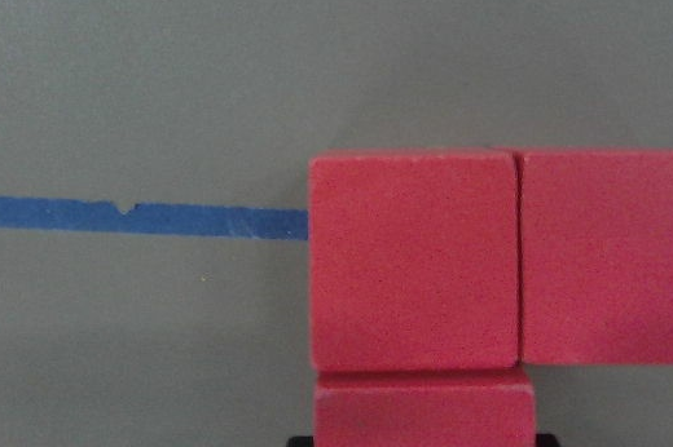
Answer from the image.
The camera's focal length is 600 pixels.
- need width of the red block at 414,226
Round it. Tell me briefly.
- 5 centimetres, roughly.
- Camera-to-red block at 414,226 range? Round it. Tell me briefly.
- I'd say 14 centimetres.
